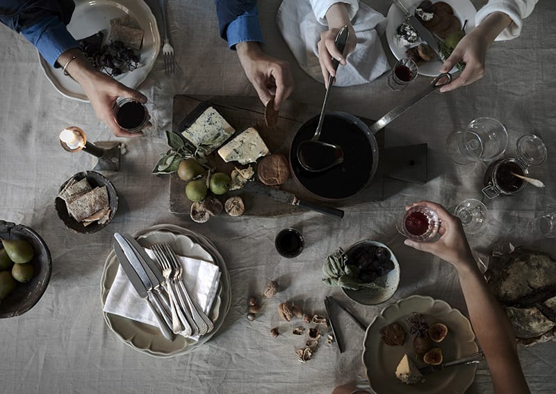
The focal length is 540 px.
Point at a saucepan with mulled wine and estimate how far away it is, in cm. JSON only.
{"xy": [351, 147], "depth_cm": 106.2}
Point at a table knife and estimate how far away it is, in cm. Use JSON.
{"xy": [140, 281], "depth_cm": 106.6}
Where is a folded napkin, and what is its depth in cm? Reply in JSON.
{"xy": [137, 305], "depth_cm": 108.0}
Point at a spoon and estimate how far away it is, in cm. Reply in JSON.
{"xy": [314, 147], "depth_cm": 105.6}
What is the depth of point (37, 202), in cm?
114.3
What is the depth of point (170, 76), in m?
1.168
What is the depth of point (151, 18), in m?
1.156
